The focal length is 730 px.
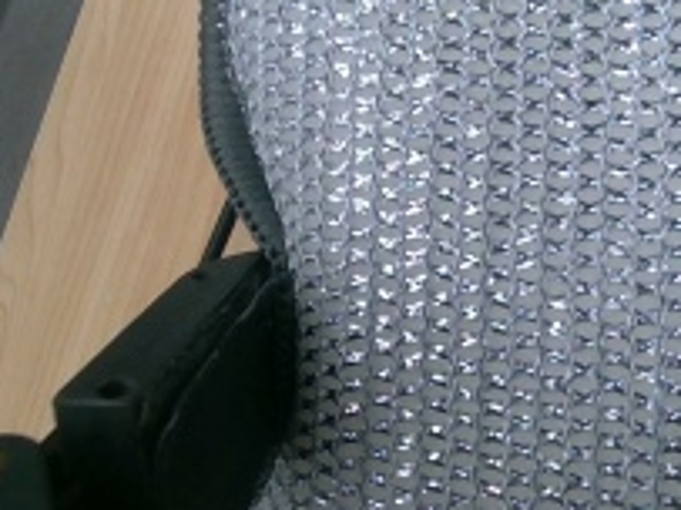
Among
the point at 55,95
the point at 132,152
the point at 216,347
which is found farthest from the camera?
the point at 55,95

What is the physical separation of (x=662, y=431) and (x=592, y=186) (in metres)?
0.03

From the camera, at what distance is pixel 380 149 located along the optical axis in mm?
84

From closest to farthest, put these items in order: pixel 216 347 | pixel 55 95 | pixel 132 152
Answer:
pixel 216 347
pixel 132 152
pixel 55 95

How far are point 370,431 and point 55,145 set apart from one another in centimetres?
34.4

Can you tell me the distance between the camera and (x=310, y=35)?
0.287 ft

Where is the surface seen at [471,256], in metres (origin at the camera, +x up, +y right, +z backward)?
(0.000, 0.015, -0.081)

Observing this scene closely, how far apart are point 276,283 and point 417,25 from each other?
3.4 centimetres

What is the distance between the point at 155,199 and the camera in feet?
1.14

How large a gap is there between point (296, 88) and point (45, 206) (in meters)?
0.33

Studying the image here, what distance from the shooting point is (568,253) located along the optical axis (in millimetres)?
79

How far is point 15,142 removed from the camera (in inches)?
55.08

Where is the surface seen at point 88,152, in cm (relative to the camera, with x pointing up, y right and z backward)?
(4.9, -11.8, -37.6)

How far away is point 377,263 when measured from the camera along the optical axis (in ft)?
0.28

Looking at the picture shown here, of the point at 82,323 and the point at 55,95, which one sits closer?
the point at 82,323

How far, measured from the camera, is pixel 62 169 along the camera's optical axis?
384 mm

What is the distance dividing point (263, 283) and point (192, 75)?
0.28 meters

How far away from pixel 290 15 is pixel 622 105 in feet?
0.13

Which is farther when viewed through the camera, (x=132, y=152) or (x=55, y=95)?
(x=55, y=95)

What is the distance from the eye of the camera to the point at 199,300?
0.273ft

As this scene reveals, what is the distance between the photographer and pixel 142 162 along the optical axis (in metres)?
0.36

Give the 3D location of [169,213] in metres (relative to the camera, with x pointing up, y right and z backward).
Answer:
(0.019, -0.074, -0.343)

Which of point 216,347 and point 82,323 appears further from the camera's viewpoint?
point 82,323
